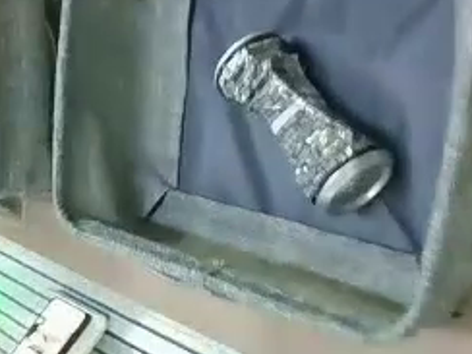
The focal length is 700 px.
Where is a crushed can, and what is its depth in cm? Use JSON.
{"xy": [306, 118], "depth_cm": 37.8}
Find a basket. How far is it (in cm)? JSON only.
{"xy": [124, 76], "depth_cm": 49.9}
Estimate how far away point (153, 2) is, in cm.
48.8
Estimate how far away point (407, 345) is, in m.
0.398
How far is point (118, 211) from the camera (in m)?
0.510
